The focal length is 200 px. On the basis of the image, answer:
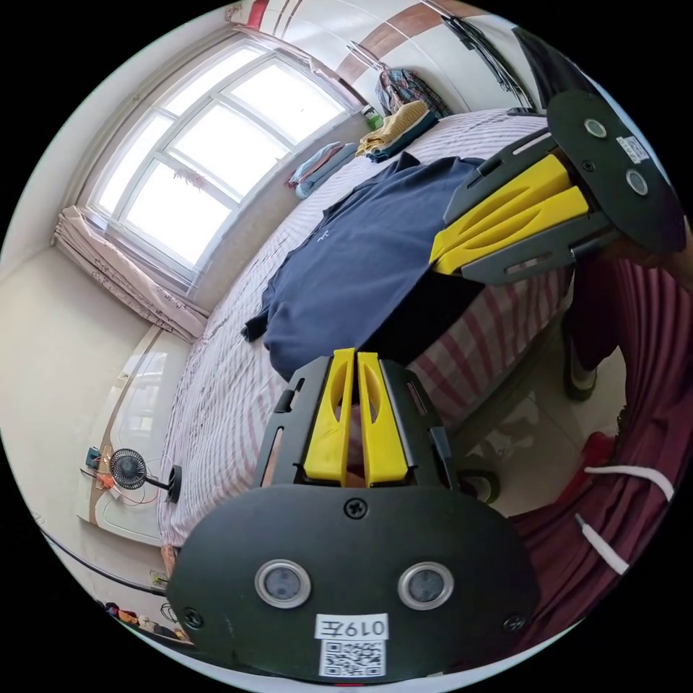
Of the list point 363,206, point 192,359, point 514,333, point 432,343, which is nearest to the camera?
point 432,343

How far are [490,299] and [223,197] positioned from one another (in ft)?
7.611

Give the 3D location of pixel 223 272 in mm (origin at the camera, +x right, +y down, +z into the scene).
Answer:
(-1192, -753, 1611)

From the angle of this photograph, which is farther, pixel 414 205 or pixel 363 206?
pixel 363 206

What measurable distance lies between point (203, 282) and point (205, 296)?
0.137m

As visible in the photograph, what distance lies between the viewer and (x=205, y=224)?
1.446m

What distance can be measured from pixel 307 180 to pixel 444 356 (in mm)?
1563

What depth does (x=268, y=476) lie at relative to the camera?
62 millimetres

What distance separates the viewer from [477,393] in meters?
0.275

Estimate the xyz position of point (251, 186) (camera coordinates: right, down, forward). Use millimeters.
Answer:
(-957, -1605, 1440)

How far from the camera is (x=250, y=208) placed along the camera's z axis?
55.51 inches

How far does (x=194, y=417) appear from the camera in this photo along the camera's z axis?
24.36 inches

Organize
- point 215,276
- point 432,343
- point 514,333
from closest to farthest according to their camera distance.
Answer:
1. point 432,343
2. point 514,333
3. point 215,276

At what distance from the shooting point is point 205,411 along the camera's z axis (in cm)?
54.8

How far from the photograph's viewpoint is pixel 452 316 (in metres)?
0.182

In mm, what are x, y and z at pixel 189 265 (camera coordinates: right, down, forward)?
(-1584, -860, 1524)

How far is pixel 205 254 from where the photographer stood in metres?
1.518

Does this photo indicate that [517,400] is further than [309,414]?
Yes

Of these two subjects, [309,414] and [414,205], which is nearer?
[309,414]

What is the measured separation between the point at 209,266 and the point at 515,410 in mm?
2294

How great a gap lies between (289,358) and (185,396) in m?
1.129

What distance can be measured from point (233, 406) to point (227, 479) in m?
0.160

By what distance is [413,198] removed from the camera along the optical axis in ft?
0.830
